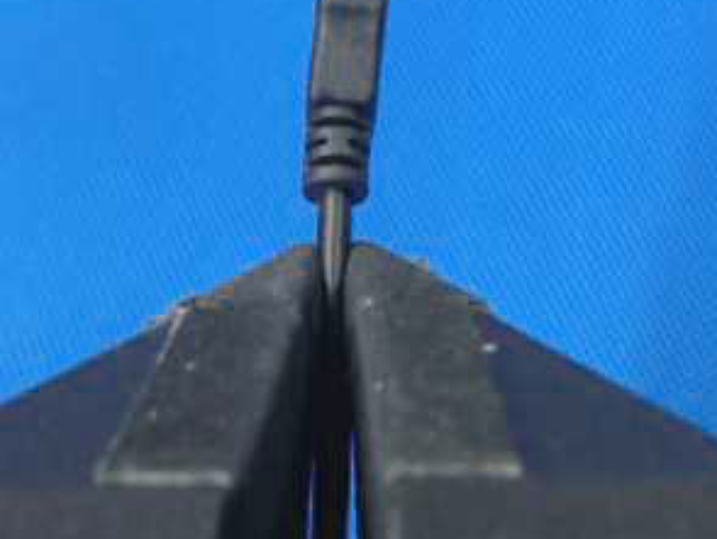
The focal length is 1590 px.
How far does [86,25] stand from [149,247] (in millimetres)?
43

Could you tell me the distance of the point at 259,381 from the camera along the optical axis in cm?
10.6

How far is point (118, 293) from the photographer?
24.4 centimetres

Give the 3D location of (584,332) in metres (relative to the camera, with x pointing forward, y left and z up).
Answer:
(0.238, -0.034, -0.009)

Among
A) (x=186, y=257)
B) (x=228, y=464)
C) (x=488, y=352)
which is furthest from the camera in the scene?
(x=186, y=257)

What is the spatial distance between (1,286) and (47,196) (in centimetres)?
1.7

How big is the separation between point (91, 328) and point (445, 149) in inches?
2.44

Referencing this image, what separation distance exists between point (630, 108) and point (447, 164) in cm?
3.1

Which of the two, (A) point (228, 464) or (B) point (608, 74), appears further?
(B) point (608, 74)

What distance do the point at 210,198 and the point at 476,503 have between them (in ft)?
0.57

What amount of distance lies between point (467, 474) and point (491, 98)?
0.18 m

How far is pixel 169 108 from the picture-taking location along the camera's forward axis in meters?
0.26

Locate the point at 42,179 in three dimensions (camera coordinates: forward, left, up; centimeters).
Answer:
(25.3, 5.1, 1.4)

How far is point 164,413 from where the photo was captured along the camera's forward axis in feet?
0.32

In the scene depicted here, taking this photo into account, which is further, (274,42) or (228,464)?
(274,42)

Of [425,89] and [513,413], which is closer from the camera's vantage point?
[513,413]

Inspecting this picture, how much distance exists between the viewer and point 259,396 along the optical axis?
102 millimetres

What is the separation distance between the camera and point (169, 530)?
77 millimetres

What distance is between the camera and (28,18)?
26.6cm

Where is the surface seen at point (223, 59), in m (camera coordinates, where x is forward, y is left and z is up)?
(0.261, 0.022, 0.035)

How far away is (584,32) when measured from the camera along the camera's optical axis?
0.26m

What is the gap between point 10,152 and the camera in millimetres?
255

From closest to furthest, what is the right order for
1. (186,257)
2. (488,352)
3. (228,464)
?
(228,464) < (488,352) < (186,257)
